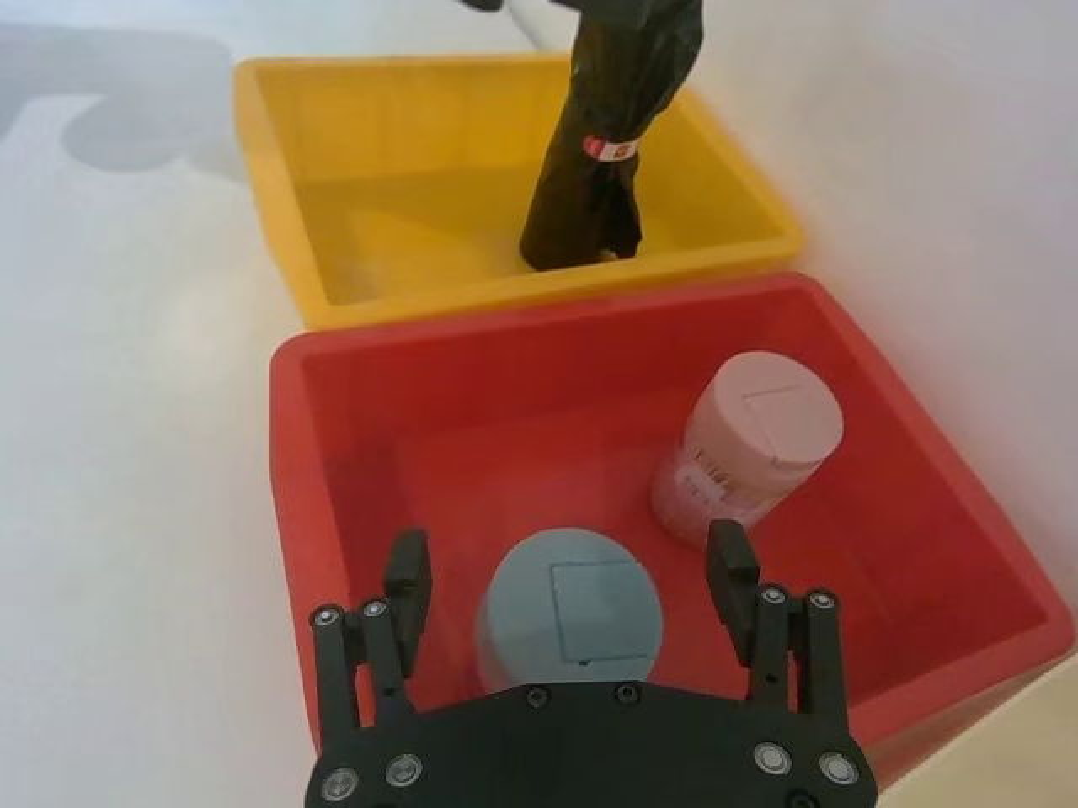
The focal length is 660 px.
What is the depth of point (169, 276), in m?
0.321
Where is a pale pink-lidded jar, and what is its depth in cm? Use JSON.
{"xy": [750, 441], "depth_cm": 22.5}
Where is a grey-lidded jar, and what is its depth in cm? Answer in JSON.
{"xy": [565, 613], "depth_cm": 17.7}
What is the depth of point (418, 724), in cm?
10.8
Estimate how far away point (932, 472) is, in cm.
25.5
